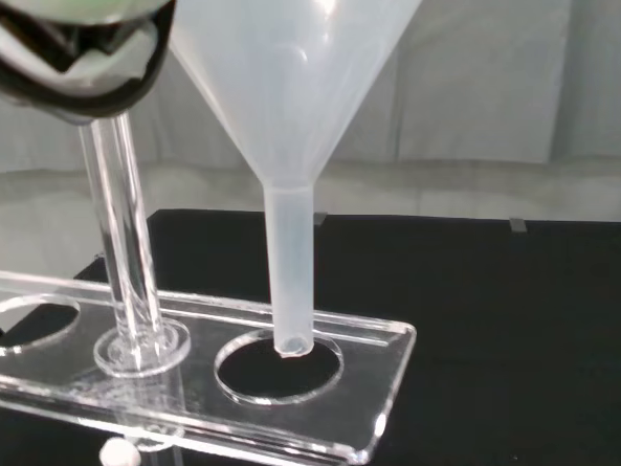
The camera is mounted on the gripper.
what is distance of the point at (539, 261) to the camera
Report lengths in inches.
About 28.8 inches.
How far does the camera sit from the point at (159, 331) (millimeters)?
About 250 millimeters.
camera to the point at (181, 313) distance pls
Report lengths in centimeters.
About 26.6 centimeters.
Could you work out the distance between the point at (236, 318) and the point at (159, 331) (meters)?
About 0.030 meters.
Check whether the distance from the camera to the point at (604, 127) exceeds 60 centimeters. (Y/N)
Y.
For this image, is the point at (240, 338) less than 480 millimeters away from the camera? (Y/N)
Y.
